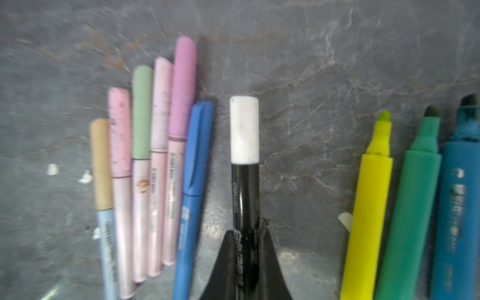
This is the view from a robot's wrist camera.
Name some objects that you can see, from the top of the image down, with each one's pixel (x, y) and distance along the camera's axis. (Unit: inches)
pink pen: [163, 69]; 4.3 in
green marker: [142, 80]; 4.4 in
pink pen: [183, 90]; 4.1 in
pink pen: [119, 104]; 4.4 in
light blue pen: [99, 129]; 4.5 in
blue pen: [196, 158]; 4.1 in
green marker: [416, 193]; 3.8 in
yellow marker: [359, 277]; 3.8 in

